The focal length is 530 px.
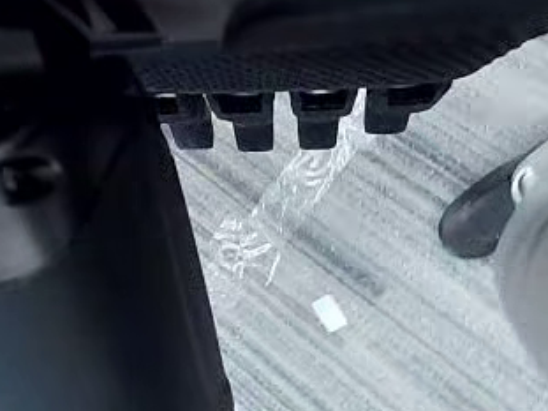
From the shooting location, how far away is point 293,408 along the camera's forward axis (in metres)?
0.56

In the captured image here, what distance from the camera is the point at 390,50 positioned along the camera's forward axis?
6.4cm

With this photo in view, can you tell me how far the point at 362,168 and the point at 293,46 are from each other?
1.788 feet

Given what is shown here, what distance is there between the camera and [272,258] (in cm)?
59.3

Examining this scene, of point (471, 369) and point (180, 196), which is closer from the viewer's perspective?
point (180, 196)

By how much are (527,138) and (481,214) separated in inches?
4.14

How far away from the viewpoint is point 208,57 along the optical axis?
2.41 inches

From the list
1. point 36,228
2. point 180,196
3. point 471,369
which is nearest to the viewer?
point 36,228

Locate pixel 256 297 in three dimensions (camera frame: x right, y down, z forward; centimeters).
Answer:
(-2.0, 10.2, 58.7)

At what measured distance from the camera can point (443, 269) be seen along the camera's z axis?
556 millimetres

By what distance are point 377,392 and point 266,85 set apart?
52.8 centimetres

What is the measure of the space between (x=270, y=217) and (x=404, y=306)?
17.4 centimetres

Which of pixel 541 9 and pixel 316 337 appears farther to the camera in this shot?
pixel 316 337

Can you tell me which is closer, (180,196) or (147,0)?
(147,0)

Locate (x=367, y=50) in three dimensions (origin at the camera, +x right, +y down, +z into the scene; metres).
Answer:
(0.011, -0.019, 0.064)

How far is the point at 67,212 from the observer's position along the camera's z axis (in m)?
0.05

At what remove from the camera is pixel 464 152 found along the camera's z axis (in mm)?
578

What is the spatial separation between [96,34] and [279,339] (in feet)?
1.79

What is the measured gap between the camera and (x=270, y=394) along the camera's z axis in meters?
0.56

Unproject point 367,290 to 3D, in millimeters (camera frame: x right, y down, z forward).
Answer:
(100, 90, 566)

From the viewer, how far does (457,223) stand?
1.799 feet

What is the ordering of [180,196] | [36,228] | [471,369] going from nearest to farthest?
[36,228], [180,196], [471,369]

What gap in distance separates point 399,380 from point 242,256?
211 millimetres
